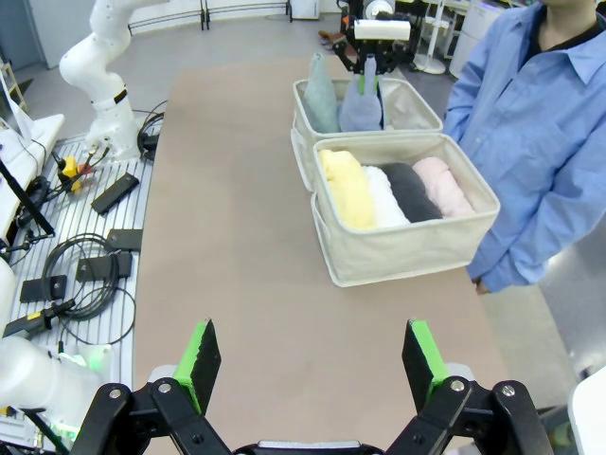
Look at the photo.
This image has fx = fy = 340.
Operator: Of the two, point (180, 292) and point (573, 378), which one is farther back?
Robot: point (573, 378)
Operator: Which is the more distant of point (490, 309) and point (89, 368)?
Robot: point (490, 309)
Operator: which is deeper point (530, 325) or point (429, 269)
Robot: point (530, 325)
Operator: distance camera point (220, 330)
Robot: 52.0 centimeters
